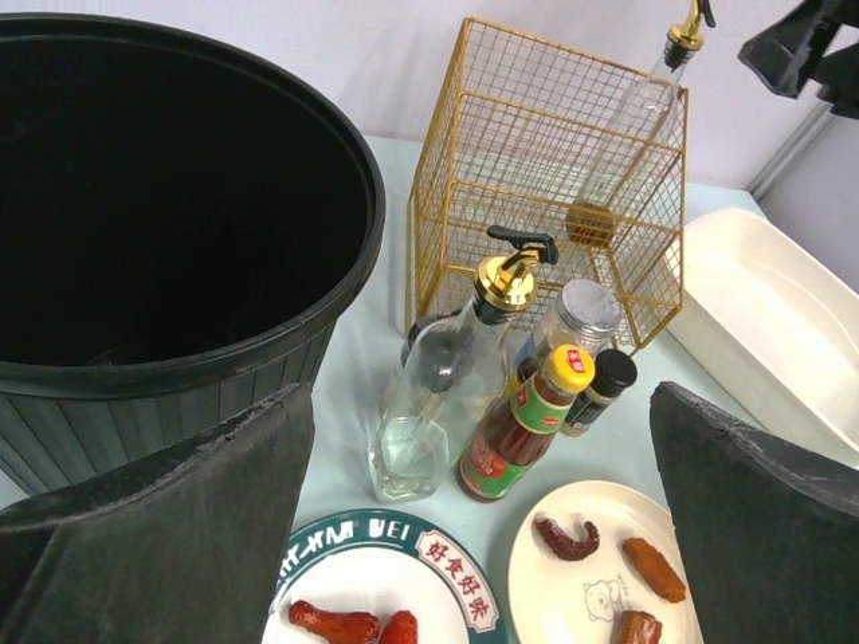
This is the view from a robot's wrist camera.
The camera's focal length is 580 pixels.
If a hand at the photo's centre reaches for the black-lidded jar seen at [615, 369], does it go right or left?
right
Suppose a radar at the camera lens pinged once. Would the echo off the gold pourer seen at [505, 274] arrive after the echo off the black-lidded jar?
no
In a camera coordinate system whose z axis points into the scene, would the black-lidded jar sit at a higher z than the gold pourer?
yes
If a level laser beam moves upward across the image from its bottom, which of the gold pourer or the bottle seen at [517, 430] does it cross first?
the bottle
